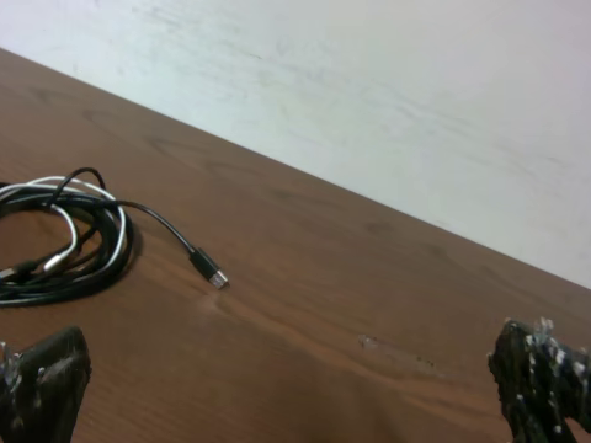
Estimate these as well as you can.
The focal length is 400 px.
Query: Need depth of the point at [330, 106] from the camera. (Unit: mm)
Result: It's 581 mm away.
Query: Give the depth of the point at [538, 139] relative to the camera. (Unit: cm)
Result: It's about 53.0 cm away.
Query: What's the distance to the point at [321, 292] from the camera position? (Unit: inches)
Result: 15.6 in, roughly.
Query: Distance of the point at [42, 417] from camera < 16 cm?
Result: yep
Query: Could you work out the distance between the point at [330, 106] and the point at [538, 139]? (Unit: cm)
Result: Close to 28.0 cm.
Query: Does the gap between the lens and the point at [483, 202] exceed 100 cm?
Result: nope
